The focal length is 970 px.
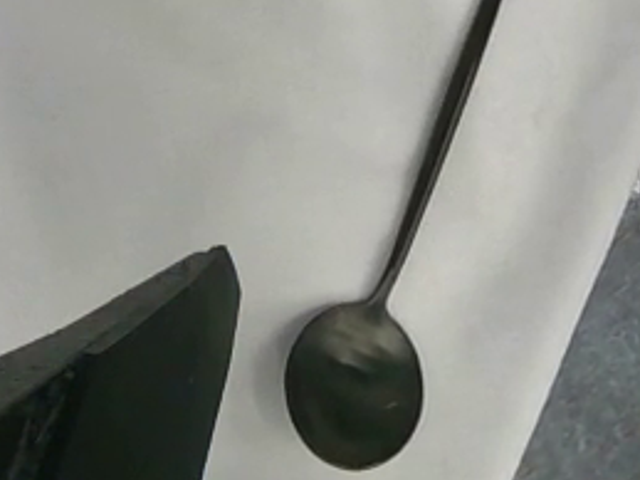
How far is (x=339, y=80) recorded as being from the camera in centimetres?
32.7

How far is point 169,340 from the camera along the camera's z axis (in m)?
0.126

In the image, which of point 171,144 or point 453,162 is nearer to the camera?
point 171,144

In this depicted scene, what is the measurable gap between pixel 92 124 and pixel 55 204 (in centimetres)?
2.6

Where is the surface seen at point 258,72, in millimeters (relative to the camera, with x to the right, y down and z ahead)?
(-19, -54, 319)

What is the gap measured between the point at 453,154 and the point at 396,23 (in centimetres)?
5.0

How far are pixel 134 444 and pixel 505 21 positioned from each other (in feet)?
0.863

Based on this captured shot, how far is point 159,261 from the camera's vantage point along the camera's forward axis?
1.038ft

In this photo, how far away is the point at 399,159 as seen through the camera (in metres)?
0.335

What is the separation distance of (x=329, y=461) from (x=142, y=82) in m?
0.134

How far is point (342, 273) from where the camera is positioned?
334 mm

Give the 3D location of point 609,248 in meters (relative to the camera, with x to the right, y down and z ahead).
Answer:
(0.111, 0.004, 0.363)

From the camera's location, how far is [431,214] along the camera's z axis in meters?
0.341

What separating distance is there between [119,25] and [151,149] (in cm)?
3.9

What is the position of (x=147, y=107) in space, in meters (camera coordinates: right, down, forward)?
(-0.052, -0.041, 0.310)

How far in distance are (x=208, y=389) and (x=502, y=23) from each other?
0.236 m

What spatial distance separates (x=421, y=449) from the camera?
0.346 m

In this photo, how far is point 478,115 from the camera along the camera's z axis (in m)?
0.342

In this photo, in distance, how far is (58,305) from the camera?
1.016 ft

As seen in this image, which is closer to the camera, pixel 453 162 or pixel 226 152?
pixel 226 152
